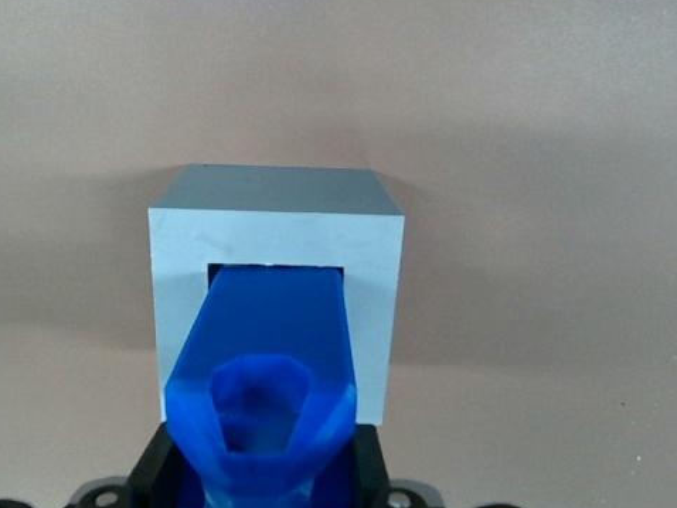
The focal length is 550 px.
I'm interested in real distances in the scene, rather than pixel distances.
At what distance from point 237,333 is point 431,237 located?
0.515 feet

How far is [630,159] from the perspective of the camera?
278mm

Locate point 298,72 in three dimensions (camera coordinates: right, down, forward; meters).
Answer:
(-0.019, -0.083, 0.250)

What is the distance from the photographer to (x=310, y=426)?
0.125m

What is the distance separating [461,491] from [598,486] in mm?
88

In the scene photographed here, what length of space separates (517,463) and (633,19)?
253 millimetres

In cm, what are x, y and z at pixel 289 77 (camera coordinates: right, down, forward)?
(-2.3, -8.1, 25.0)

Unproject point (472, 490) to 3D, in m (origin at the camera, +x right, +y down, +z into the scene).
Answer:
(0.083, 0.148, 0.345)

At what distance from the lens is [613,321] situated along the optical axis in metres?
0.310

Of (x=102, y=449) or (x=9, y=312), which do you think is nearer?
(x=9, y=312)

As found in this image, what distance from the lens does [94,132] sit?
0.250 meters

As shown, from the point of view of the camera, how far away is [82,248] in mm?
269

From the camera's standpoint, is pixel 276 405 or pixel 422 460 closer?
pixel 276 405

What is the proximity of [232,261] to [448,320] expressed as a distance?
0.147 m

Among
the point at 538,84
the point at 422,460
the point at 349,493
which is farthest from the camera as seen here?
the point at 422,460

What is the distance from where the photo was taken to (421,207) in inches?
10.91

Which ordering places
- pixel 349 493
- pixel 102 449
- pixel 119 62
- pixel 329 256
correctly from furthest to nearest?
1. pixel 102 449
2. pixel 119 62
3. pixel 329 256
4. pixel 349 493

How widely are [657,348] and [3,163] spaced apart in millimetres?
362

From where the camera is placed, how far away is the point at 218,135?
25.6cm

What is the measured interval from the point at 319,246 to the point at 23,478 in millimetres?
256

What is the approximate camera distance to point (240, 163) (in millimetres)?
261

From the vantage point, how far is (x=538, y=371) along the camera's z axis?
31.8 cm

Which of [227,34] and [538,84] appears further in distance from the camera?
[538,84]
